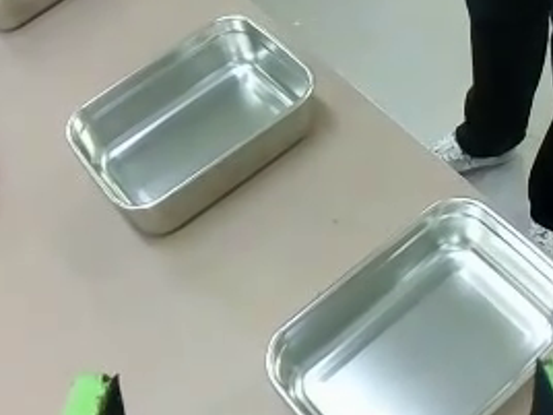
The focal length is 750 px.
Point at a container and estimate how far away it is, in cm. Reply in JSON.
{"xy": [438, 329], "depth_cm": 49.9}
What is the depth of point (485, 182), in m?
1.63
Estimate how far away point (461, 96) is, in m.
1.79
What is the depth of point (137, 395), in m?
0.51
